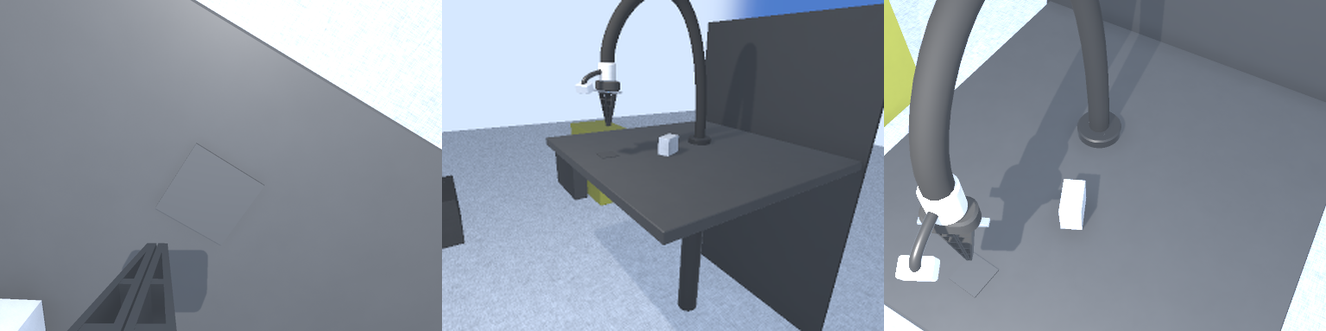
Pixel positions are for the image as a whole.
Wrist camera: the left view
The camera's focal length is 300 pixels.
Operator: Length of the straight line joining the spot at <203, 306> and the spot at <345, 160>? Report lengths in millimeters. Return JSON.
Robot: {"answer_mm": 163}
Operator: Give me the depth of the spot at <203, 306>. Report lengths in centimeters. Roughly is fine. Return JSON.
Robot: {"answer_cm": 25}
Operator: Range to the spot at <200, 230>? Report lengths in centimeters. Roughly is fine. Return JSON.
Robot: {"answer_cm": 22}
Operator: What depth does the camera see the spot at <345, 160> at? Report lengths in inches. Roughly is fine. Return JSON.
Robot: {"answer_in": 8}
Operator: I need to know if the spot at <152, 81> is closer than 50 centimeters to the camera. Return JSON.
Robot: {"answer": true}
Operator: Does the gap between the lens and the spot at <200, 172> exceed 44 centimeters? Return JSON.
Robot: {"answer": false}
